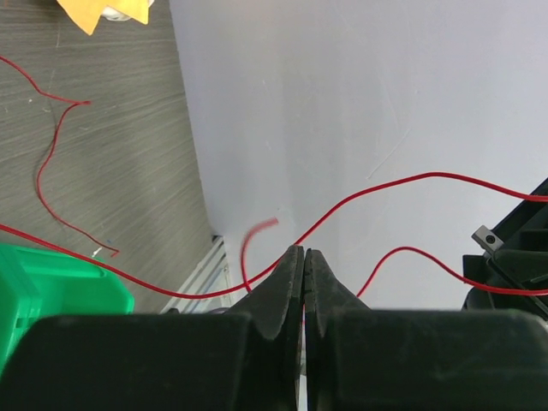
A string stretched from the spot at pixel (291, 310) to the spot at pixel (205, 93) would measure twenty-five inches.
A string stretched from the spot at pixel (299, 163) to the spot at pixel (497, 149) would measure thirteen inches.
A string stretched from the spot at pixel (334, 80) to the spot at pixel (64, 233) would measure seventeen inches.
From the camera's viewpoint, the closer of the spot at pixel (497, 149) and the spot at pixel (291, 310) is the spot at pixel (291, 310).
